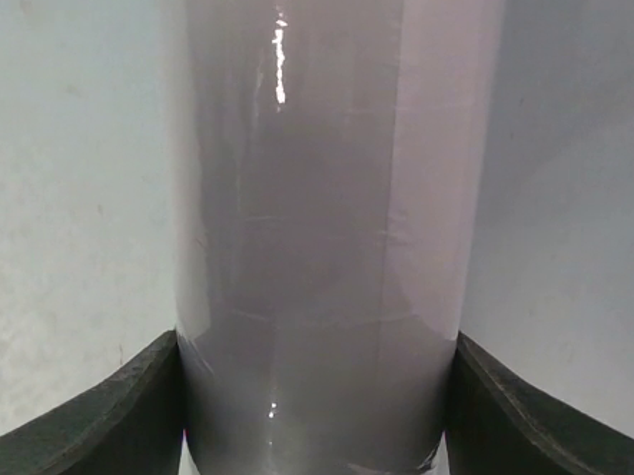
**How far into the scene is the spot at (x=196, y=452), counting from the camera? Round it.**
13 cm

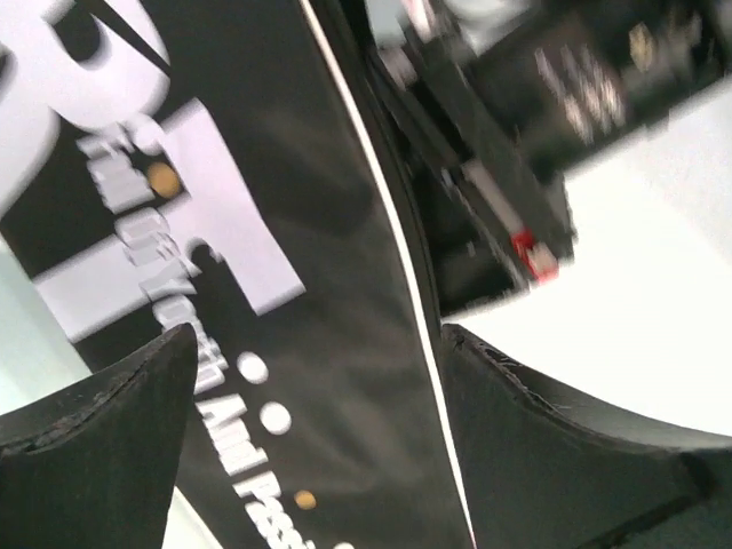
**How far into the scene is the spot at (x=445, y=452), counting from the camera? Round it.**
21 cm

